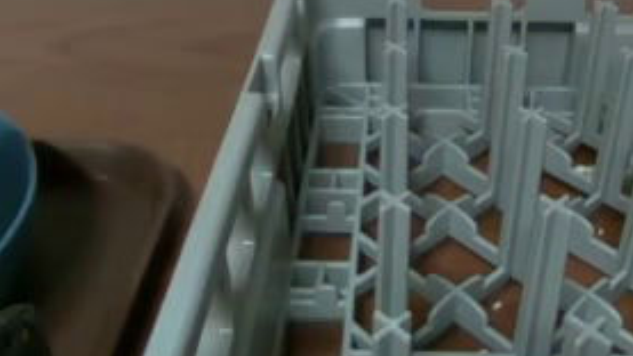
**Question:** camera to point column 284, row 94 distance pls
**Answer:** Roughly 33.3 centimeters.

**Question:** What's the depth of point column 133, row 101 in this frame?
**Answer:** Roughly 47.7 centimeters.

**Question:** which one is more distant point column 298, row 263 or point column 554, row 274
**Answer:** Point column 298, row 263.

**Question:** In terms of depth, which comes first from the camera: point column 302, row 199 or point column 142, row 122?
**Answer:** Point column 302, row 199.

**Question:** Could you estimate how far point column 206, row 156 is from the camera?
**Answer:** Roughly 42.5 centimeters.

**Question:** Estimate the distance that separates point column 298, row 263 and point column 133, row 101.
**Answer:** Roughly 19.9 centimeters.

